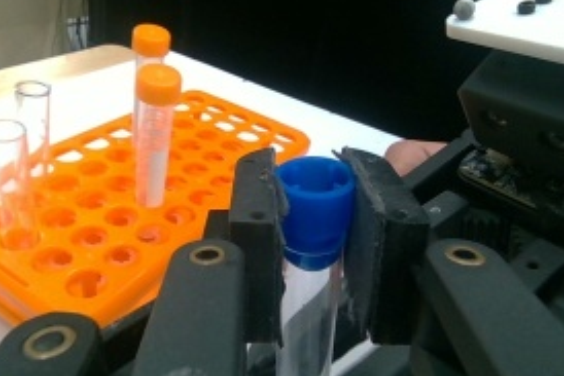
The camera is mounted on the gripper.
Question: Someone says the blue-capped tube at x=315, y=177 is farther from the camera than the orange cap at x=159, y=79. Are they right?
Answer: No.

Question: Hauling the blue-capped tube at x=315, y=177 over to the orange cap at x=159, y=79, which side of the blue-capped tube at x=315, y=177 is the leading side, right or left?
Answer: Left.

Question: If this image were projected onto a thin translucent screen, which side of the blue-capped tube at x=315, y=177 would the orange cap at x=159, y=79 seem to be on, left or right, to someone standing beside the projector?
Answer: Left.

